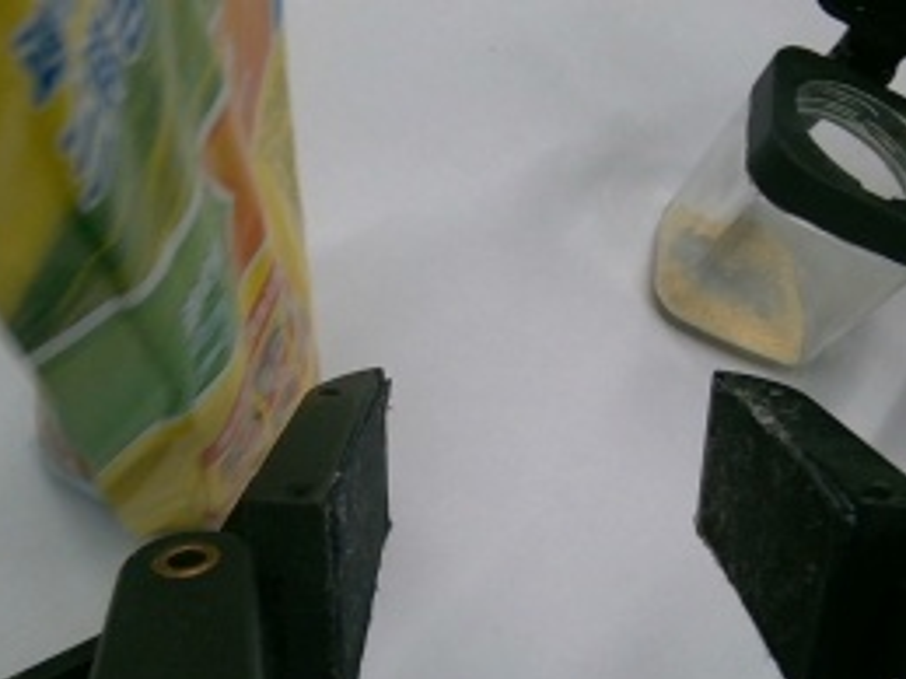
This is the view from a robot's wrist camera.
**Question:** For this image, determine the depth of the small container. (Unit: cm) Round it. Reply in plain English.
**Answer:** Close to 23 cm.

**Question:** How wide does the small container measure, in cm? Round it. Reply in plain English.
**Answer:** Looks like 8 cm.

